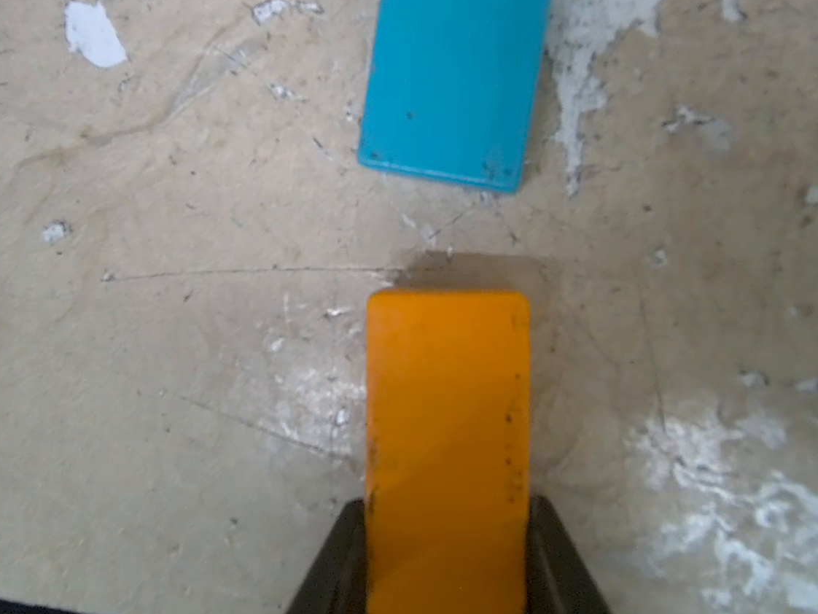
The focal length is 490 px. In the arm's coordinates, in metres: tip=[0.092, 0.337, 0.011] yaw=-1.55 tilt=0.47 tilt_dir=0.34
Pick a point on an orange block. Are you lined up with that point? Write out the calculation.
Orange block: at (448, 343)
Spot straight below the gripper: (443, 528)
Gap right in the image: about 0.003 m
Gap up in the image: about 0.035 m
Image right, in the arm's axes = (cos(yaw), sin(yaw)) = (cos(-1.55), sin(-1.55)) = (0.021, -1.000)
Image up, in the arm's axes = (-sin(yaw), cos(yaw)) = (1.000, 0.021)
Move = gap right * image right + gap up * image up = 0.003 * (0.021, -1.000) + 0.035 * (1.000, 0.021) = (0.035, -0.002) m
Goal = tip + move = (0.092, 0.337) + (0.035, -0.002) = (0.127, 0.335) m
Distance to move = sqrt(0.035^2 + (-0.002)^2) = 0.035 m
Lined up (within 0.02 m)? 0.035 >= 0.02, so no
